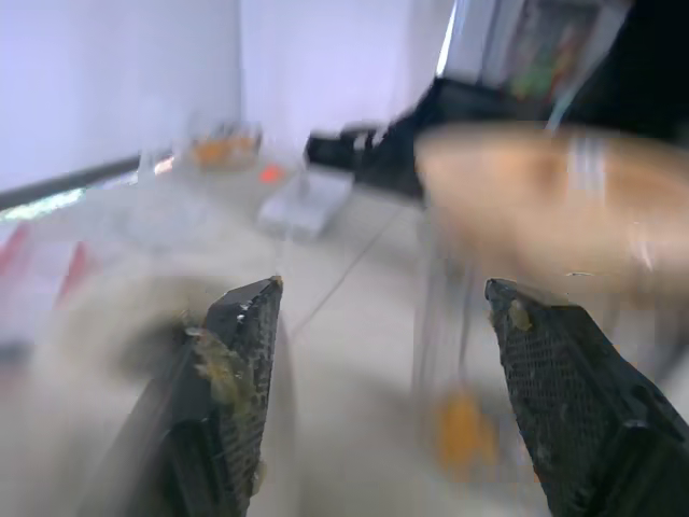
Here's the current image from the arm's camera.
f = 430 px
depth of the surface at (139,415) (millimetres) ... 59
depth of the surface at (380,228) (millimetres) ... 605
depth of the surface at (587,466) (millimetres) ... 65
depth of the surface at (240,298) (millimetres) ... 81
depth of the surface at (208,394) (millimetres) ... 60
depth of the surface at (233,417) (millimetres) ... 66
